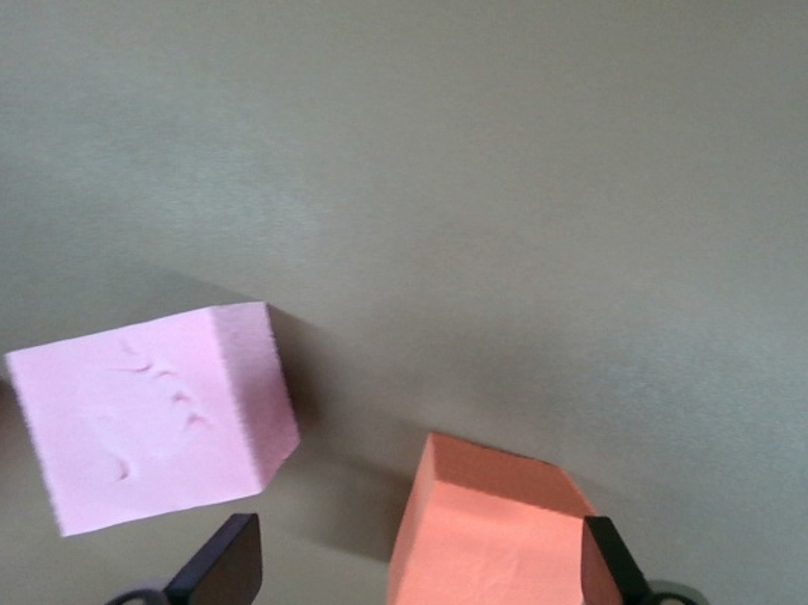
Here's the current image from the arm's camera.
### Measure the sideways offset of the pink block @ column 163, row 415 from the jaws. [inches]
Left by 3.1 inches

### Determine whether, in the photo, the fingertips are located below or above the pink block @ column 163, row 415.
Below

